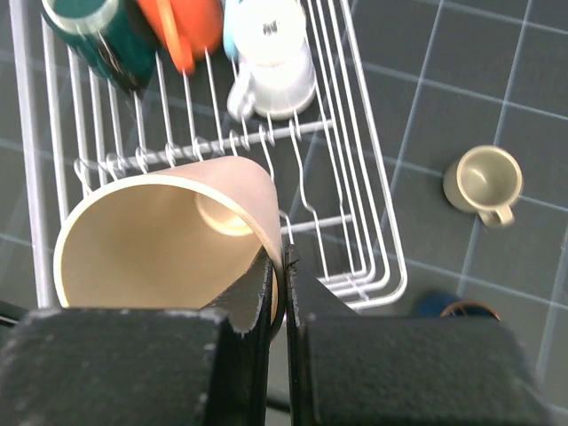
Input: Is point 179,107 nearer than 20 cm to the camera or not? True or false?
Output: false
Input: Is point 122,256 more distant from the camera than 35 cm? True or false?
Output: false
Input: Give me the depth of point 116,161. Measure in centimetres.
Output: 41.9
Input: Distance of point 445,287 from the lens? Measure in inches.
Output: 15.5
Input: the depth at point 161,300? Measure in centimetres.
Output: 16.7
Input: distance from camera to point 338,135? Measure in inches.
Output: 16.3
